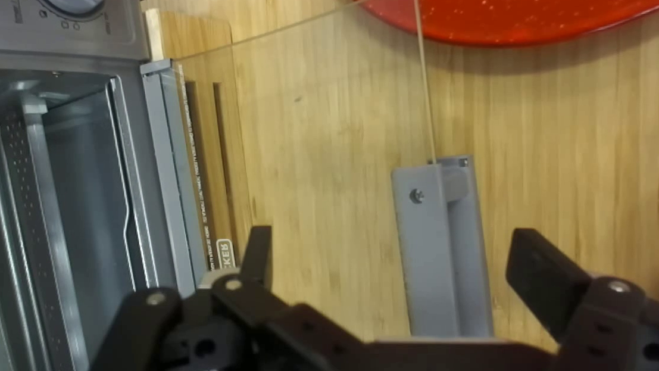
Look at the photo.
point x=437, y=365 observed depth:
8.8 cm
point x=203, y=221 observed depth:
26.6 cm
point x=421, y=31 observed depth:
22.4 cm
